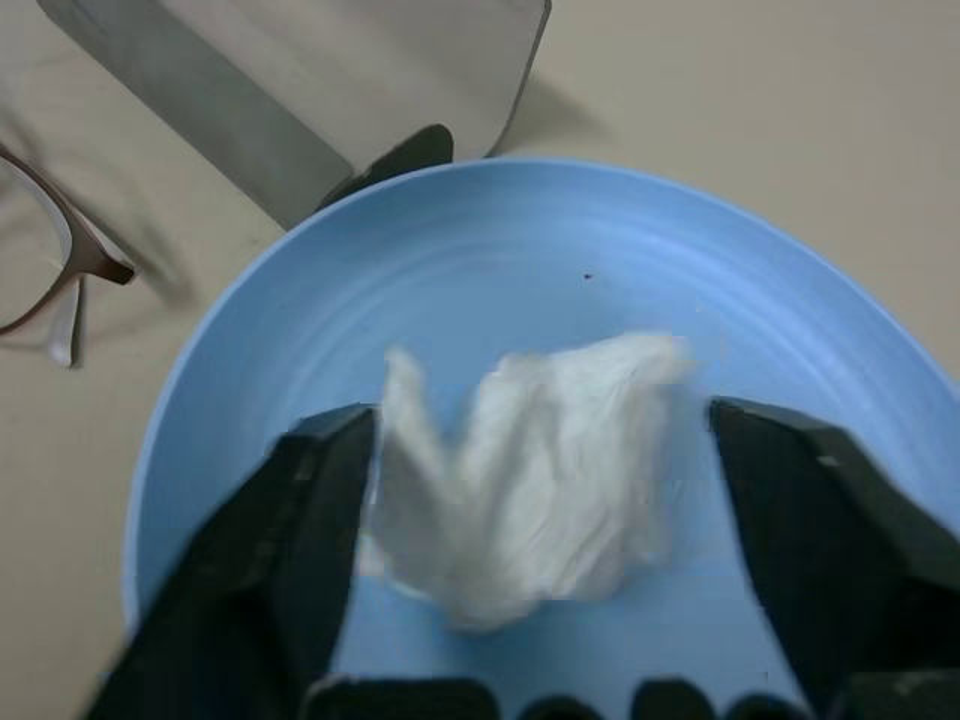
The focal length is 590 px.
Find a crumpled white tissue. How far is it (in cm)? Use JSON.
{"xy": [525, 480], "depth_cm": 11.1}
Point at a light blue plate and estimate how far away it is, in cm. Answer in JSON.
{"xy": [495, 255], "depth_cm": 16.2}
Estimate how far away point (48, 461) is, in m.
0.133
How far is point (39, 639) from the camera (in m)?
0.117
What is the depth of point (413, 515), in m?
0.107
